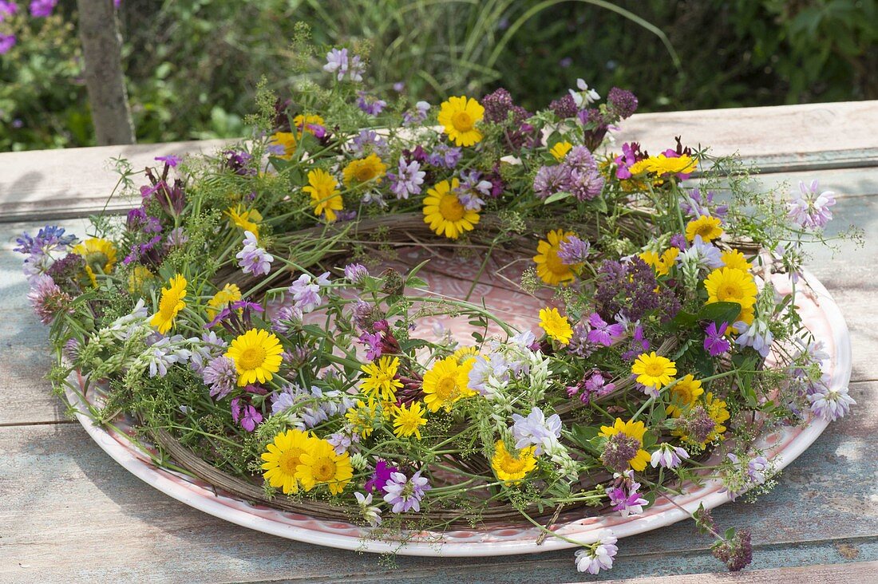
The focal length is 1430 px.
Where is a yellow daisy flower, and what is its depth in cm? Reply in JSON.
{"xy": [286, 459], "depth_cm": 83.4}
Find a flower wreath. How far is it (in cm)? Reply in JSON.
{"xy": [405, 404], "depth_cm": 86.2}
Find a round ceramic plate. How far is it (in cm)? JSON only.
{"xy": [488, 538], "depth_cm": 83.6}
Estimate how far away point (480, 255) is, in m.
1.095
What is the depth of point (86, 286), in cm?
98.9
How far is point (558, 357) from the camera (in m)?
0.895
